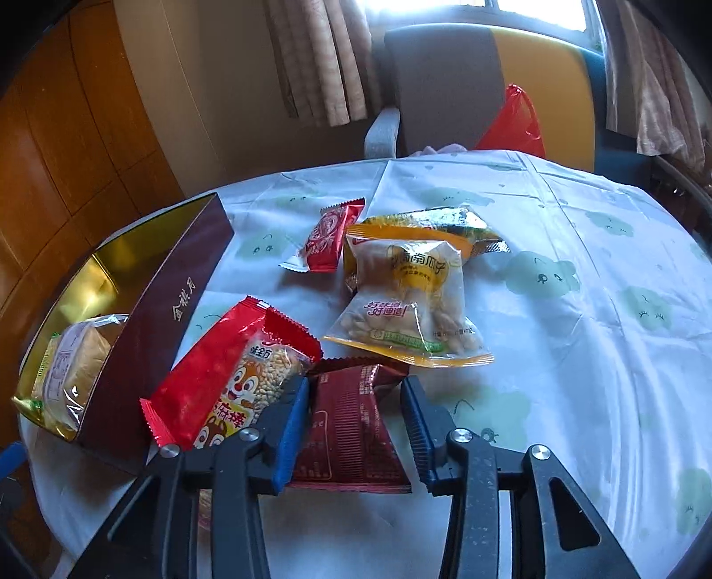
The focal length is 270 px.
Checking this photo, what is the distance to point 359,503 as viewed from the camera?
0.304 feet

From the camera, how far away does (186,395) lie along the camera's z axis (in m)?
0.128

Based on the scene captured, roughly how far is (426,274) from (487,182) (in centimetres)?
20.3

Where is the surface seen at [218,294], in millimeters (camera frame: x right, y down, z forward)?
(-114, -14, 212)

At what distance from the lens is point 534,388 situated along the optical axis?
0.360 ft

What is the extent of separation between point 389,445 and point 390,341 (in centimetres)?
5.2

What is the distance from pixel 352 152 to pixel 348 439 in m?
1.300

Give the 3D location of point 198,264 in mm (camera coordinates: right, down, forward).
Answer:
(-135, -41, 210)

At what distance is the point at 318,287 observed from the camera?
0.619 feet

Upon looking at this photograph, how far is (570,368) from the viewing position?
0.109 m

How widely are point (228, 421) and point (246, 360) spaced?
36 millimetres

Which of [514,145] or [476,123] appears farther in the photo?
[476,123]

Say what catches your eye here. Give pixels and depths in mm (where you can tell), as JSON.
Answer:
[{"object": "dark red packet", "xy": [352, 428], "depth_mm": 90}, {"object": "small red candy pack", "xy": [329, 236], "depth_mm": 203}, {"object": "clear seed bag", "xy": [414, 307]}, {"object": "rice bar", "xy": [232, 379], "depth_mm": 132}, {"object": "yellow bag", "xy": [427, 223], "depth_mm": 168}]

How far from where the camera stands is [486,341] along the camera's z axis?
0.441 feet

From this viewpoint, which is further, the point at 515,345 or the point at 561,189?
the point at 561,189

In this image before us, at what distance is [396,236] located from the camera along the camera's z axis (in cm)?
16.1

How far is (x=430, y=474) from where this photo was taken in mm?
64

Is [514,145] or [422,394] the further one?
[514,145]
